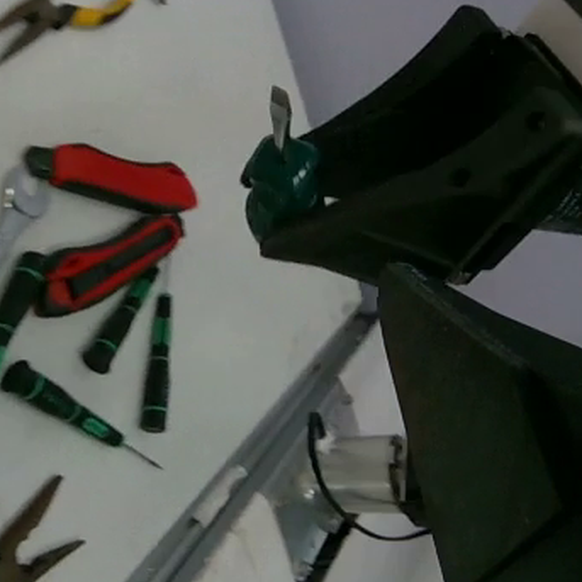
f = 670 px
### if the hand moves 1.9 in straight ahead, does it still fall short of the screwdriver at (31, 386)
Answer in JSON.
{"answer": true}

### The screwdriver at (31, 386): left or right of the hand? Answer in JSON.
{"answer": "left"}

